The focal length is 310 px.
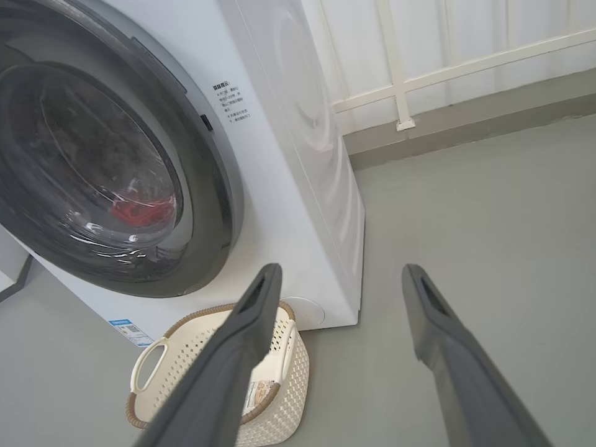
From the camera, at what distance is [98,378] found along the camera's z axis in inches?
33.09

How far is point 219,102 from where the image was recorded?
0.403 metres

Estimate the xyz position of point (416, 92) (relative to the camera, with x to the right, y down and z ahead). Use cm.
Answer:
(52.4, -57.8, 134.3)

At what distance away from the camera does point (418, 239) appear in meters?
0.793

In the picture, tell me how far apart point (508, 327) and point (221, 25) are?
2.083ft

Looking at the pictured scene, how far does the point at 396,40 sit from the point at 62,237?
1227 mm

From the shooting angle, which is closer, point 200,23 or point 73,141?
point 200,23

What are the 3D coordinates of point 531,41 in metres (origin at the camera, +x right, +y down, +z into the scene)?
(0.853, -0.672, 1.058)

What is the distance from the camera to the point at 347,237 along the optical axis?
687 mm

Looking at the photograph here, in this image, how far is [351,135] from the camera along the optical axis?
143.0 cm

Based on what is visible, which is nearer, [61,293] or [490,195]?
[490,195]

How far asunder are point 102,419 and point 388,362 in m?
0.683

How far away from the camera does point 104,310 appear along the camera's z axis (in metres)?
0.748

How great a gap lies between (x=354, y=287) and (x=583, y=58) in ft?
4.563

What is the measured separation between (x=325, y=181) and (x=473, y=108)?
97.5 centimetres

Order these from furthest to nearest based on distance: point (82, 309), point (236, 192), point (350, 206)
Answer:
point (82, 309) > point (350, 206) > point (236, 192)

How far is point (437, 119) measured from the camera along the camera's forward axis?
4.067ft

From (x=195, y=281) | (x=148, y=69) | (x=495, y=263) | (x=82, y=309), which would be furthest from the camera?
(x=82, y=309)

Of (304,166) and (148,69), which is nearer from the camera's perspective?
(148,69)

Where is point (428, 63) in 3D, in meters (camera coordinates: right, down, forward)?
(0.512, -0.634, 1.198)

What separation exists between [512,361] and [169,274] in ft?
1.984

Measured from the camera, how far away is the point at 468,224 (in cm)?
76.4

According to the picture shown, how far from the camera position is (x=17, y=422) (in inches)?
32.53
